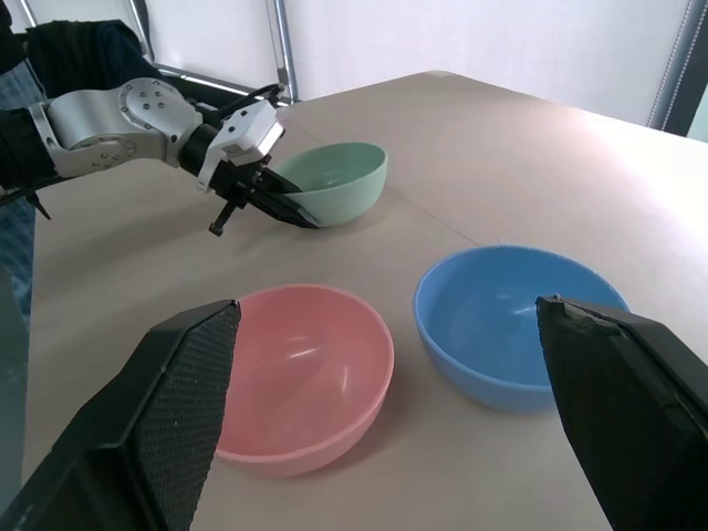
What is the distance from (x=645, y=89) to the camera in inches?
30.24

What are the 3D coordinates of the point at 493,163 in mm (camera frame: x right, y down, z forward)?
(192, -136, 568)

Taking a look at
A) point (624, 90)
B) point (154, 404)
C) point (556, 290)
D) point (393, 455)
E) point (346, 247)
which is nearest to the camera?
point (154, 404)

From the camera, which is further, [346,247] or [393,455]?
[346,247]

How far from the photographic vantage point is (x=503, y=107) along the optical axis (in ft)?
2.445

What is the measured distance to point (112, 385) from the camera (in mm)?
66

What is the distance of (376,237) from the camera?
0.446 meters

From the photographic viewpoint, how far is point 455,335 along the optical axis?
1.016 ft

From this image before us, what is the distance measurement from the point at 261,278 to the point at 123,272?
0.464ft

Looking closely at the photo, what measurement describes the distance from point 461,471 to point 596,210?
34.4 centimetres

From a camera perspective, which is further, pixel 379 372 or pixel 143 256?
pixel 143 256

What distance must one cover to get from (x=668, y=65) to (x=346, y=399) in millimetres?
829

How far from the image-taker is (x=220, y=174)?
0.384 m

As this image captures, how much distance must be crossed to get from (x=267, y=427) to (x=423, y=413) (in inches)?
3.95

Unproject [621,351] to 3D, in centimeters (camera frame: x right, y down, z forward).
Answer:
(4.5, 1.4, 7.0)

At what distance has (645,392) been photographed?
6.5 cm

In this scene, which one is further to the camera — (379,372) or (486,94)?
(486,94)

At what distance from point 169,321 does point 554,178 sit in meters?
0.539

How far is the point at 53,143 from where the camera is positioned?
1.156 feet

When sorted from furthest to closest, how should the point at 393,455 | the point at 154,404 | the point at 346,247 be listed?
the point at 346,247, the point at 393,455, the point at 154,404

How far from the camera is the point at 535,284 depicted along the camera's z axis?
335 millimetres

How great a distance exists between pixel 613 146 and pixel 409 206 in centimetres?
33.1

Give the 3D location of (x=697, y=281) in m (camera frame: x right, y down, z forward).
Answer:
(0.297, 0.013, 0.363)
